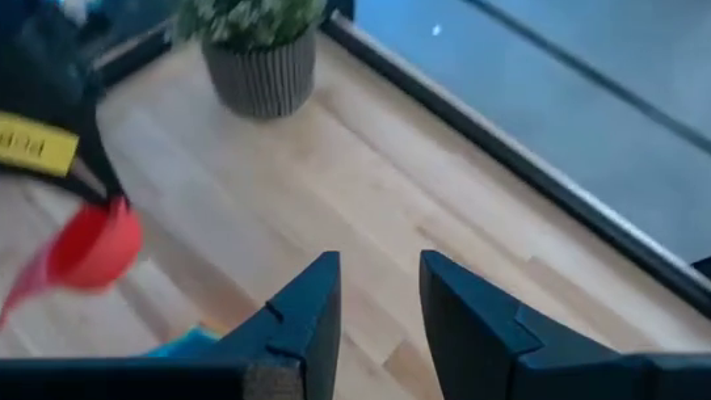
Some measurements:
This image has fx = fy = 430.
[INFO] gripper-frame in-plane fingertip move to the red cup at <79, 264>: left by 16.1 cm; down by 6.4 cm
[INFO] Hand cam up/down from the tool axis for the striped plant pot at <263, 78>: up
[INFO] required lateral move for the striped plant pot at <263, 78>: left
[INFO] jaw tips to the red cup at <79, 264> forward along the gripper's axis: 11.2 cm
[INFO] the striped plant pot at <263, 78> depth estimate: 46.1 cm
